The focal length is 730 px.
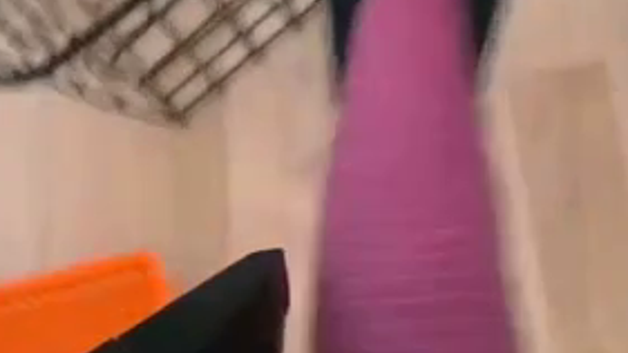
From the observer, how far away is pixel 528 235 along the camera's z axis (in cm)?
31.9

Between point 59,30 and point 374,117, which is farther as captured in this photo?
point 59,30

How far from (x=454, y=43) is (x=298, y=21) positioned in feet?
0.90

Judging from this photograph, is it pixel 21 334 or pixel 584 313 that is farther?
pixel 21 334

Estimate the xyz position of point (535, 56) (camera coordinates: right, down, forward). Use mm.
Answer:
(107, -58, 339)

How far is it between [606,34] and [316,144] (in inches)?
5.93

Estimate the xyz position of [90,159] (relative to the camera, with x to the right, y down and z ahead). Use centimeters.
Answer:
(-11.0, -0.9, 37.7)

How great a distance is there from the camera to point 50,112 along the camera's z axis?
0.39 metres

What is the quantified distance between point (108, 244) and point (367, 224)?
0.29 metres

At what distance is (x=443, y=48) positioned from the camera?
10.3 centimetres

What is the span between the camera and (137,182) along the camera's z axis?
36.9 cm

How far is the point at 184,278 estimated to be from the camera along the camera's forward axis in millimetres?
351

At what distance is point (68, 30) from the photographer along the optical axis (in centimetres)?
40.1

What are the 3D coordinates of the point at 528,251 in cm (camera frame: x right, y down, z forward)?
(9.6, 3.4, 31.8)

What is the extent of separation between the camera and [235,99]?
36.9 cm

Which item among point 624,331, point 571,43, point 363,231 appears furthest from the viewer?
point 571,43

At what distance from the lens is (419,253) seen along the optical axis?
95 mm

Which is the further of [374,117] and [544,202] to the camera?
[544,202]

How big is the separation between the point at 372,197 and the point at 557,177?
0.25m

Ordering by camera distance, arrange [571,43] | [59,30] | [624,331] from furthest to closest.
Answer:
[59,30], [571,43], [624,331]

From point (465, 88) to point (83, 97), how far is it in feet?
1.04

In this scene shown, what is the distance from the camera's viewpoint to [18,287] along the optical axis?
0.31 meters
